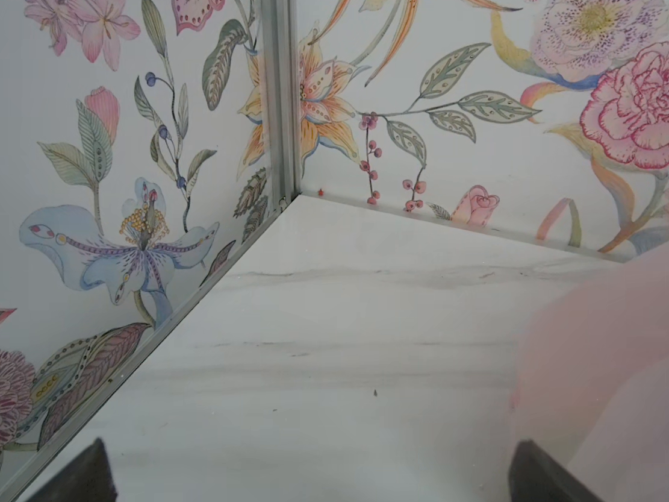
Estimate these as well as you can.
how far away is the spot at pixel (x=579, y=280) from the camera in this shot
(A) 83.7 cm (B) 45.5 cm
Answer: (B)
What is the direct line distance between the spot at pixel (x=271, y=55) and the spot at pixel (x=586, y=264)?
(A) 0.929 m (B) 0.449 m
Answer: (B)
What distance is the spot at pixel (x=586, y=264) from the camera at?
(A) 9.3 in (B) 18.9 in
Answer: (B)
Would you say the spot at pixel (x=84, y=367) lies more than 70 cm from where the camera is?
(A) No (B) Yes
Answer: (A)
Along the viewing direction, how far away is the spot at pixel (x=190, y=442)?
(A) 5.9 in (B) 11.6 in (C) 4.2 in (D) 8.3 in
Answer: (B)
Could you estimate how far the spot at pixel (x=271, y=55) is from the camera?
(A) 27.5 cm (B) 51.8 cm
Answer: (B)
